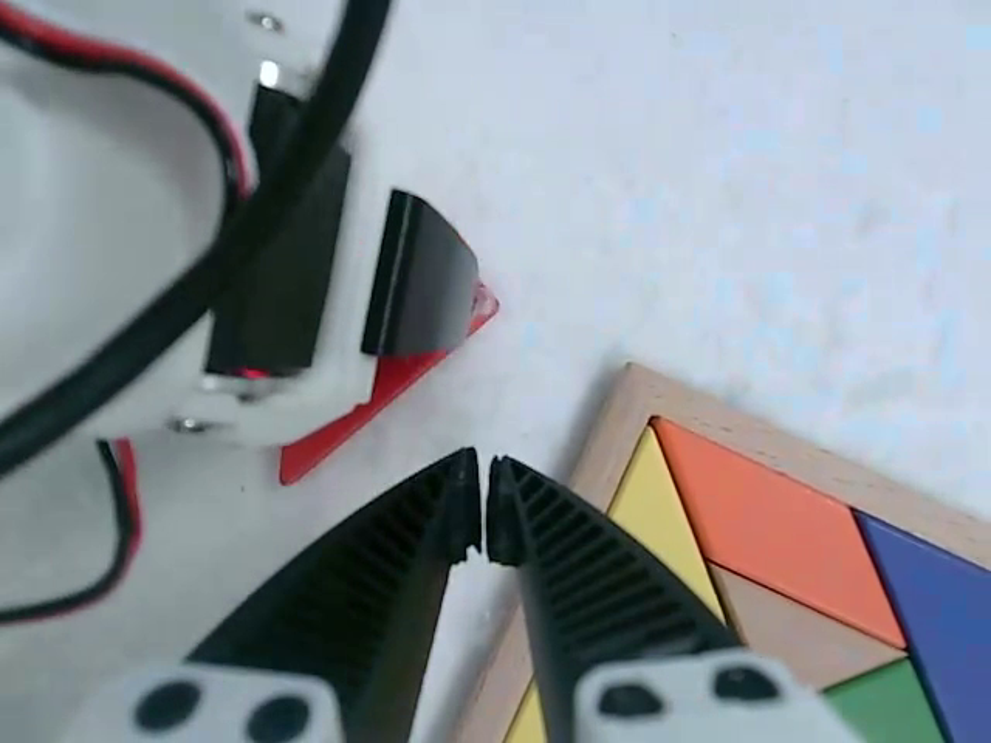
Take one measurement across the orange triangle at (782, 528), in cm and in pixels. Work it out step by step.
True size ≈ 2.6 cm
Opposite edges: (757, 583), (802, 485)
Size in pixels = √((802 − 757)² + (583 − 485)²) = 108 px
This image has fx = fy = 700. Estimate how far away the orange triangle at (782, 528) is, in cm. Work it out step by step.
Depth = focal length × true size ÷ size in pixels = 700 × 2.6 ÷ 108 = 16.9 cm
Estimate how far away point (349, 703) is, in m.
0.075
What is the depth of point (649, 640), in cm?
8.4
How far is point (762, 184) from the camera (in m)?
0.187
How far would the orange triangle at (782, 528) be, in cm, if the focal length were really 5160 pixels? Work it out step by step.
Depth = focal length × true size ÷ size in pixels = 5160 × 2.6 ÷ 108 = 124.2 cm
